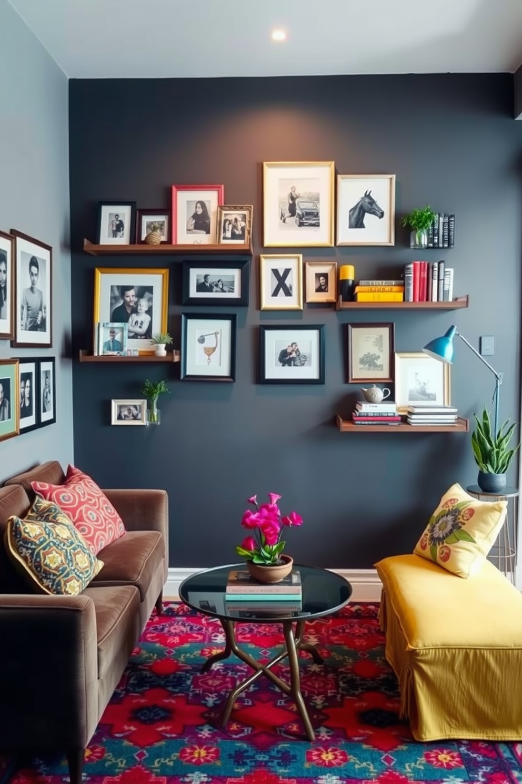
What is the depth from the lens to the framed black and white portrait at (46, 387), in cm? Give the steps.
Edges: (46, 357), (47, 425)
Actual size across the view ≈ 35.7 cm
Size in the image = √((47 - 46)² + (425 - 357)²) = 68 px
Focal length ≈ 620 px
Distance = focal length · actual size / size in the image = 620 · 35.7 / 68 = 325.5 cm
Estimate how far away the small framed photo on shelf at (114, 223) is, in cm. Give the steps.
Edges: (116, 202), (116, 245)
Actual size across the view ≈ 24.8 cm
Size in the image = 245 - 202 = 43 px
Distance = focal length · actual size / size in the image = 620 · 24.8 / 43 = 357.6 cm
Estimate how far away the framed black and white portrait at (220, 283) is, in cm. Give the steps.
Edges: (182, 283), (249, 283)
Actual size across the view ≈ 38.8 cm
Size in the image = 249 - 182 = 67 px
Distance = focal length · actual size / size in the image = 620 · 38.8 / 67 = 359.0 cm
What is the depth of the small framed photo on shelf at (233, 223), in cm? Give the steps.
Edges: (235, 205), (235, 245)
Actual size across the view ≈ 22.4 cm
Size in the image = 245 - 205 = 40 px
Distance = focal length · actual size / size in the image = 620 · 22.4 / 40 = 347.2 cm
